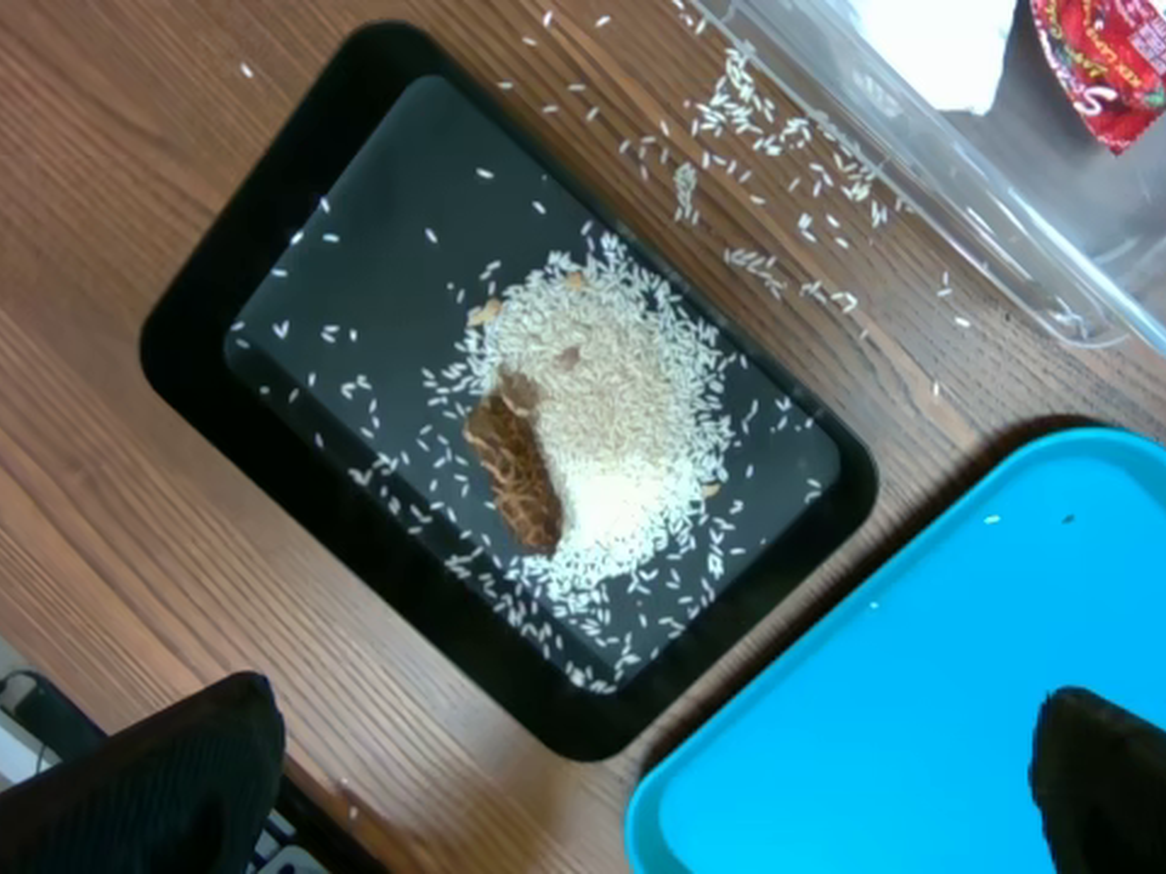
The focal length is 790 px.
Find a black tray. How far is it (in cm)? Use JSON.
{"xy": [392, 134], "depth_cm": 33.1}
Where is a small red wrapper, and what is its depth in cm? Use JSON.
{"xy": [1135, 49], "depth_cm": 27.7}
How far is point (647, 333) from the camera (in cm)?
33.5
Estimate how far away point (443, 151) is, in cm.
33.0
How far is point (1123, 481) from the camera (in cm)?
32.3
